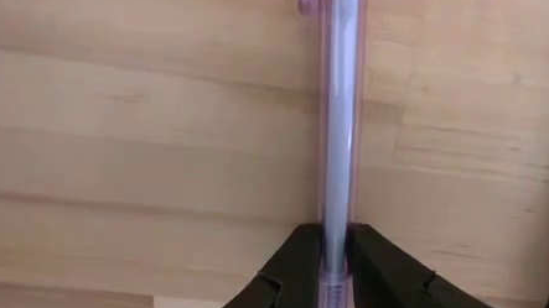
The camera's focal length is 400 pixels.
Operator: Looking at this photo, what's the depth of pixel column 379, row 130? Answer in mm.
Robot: Roughly 97 millimetres.
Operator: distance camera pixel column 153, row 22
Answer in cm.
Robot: Roughly 9.3 centimetres.
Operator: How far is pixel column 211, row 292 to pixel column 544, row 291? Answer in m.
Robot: Roughly 0.096 metres.
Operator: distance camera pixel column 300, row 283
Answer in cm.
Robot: Roughly 7.0 centimetres.
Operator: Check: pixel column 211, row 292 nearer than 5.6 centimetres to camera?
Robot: Nope.
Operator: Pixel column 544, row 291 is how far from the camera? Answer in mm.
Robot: Roughly 109 millimetres.
